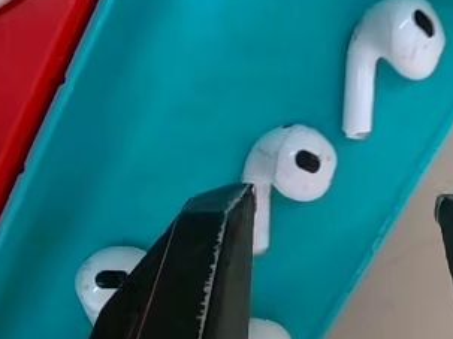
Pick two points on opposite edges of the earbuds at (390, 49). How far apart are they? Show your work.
Physical size ≈ 2.4 cm
Edges: (344, 94), (432, 10)
Apparent size = √((432 − 344)² + (94 − 10)²) = 122 px
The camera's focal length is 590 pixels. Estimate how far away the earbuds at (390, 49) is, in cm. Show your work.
Depth = focal length × physical size ÷ apparent size = 590 × 2.4 ÷ 122 = 11.6 cm
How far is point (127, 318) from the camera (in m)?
0.066
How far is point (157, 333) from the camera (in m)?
0.063
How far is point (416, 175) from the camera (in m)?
0.131
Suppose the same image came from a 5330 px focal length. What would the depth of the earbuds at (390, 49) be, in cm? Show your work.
Depth = focal length × physical size ÷ apparent size = 5330 × 2.4 ÷ 122 = 104.9 cm
